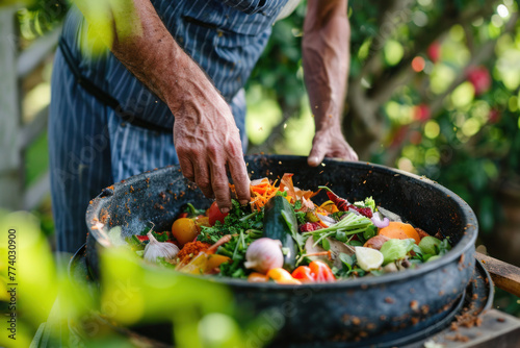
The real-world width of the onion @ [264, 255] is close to 5.2 cm.
